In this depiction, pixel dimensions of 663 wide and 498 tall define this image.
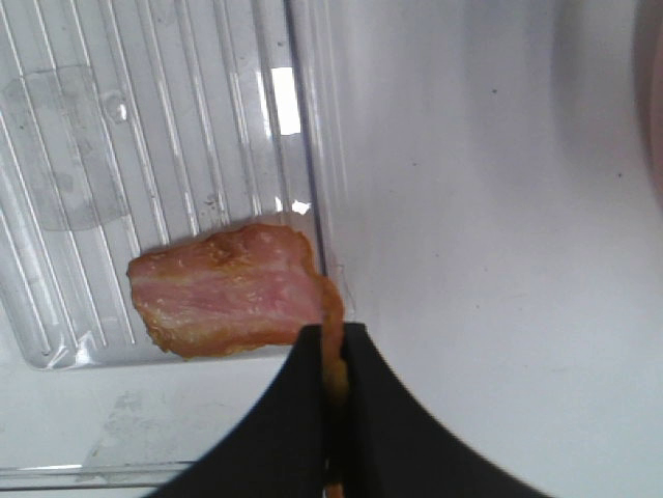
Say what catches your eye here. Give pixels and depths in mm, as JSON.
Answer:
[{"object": "tray wall", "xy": [301, 157], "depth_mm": 162}, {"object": "strip", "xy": [223, 292], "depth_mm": 173}]

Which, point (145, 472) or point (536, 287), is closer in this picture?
point (145, 472)

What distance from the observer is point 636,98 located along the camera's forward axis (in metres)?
0.15

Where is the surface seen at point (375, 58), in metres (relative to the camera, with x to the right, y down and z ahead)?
(0.014, -0.050, 0.152)

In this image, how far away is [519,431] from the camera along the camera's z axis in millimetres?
193

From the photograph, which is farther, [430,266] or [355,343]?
[430,266]

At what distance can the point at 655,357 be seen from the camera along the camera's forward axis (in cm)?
18.0

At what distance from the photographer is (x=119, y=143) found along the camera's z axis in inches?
6.47

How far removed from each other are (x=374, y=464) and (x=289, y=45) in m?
0.12

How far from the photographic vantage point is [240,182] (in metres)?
0.17

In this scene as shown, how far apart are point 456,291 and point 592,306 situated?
0.150 feet

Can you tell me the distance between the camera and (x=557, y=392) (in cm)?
18.7

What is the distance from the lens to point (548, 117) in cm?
15.5

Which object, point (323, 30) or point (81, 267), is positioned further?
point (81, 267)

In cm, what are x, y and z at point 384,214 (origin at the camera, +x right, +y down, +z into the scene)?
(1.8, -0.4, 16.8)

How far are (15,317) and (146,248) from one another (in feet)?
0.20

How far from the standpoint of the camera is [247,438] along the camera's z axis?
7.3cm

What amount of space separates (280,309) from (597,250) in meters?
0.11
